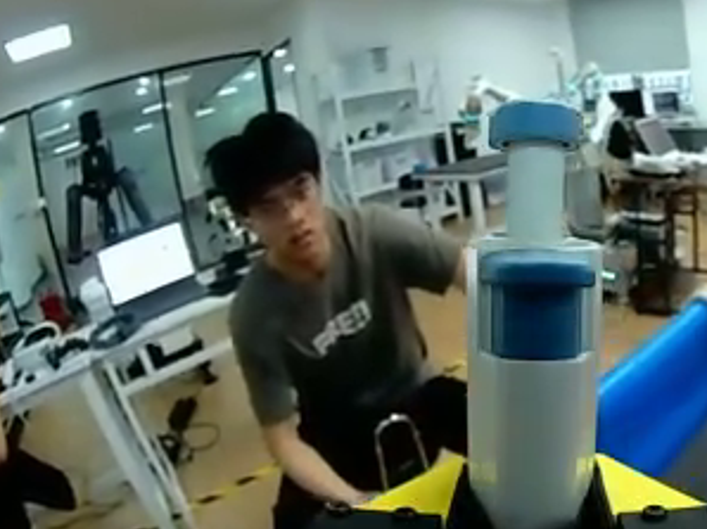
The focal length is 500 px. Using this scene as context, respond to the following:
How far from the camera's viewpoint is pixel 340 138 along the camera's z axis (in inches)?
173.74

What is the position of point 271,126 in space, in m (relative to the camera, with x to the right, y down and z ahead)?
(-0.156, -0.238, 0.871)

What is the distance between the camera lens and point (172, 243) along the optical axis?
1825 millimetres

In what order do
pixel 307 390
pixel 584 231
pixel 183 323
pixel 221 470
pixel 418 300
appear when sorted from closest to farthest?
pixel 307 390, pixel 183 323, pixel 221 470, pixel 584 231, pixel 418 300

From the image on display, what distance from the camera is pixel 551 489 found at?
77mm

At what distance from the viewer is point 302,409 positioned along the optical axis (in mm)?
1117

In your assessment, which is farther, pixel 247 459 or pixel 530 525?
pixel 247 459

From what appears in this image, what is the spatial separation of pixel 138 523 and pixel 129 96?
4.446 meters

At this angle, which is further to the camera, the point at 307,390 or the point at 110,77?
the point at 110,77

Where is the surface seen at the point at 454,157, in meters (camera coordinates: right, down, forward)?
(0.997, -1.089, 4.987)

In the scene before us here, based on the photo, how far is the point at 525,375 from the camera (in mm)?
76

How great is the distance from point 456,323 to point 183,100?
158.90 inches

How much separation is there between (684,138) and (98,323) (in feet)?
17.545

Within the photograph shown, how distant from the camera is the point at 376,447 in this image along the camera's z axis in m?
1.134

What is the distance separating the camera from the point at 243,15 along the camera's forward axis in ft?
15.428

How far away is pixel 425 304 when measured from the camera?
3.190m

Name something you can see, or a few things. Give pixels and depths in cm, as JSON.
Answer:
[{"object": "pipette", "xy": [530, 357], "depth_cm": 7.6}]

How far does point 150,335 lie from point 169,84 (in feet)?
14.504
